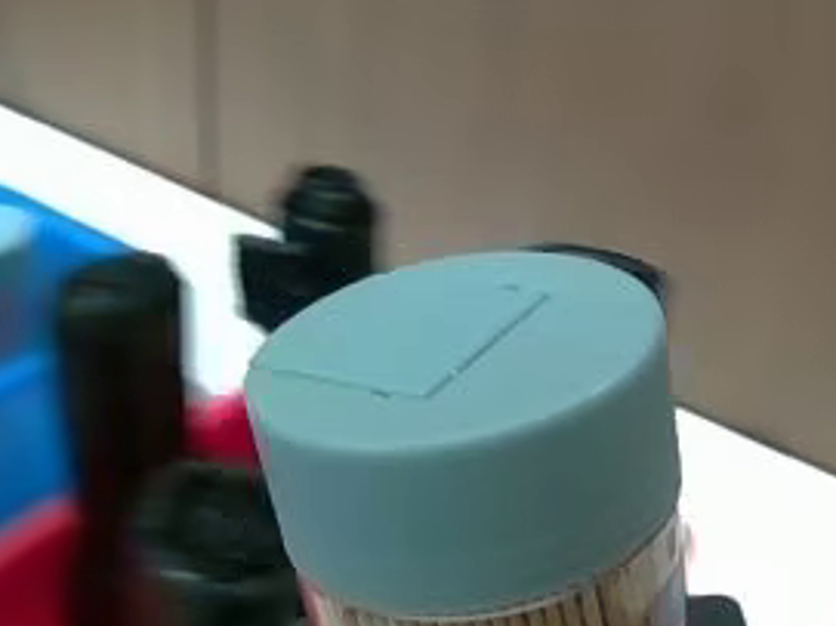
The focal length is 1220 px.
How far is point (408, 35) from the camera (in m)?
0.613
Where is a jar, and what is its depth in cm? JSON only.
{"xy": [464, 417], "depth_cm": 11.3}
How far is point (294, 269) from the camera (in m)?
0.411
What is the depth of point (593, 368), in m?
0.118
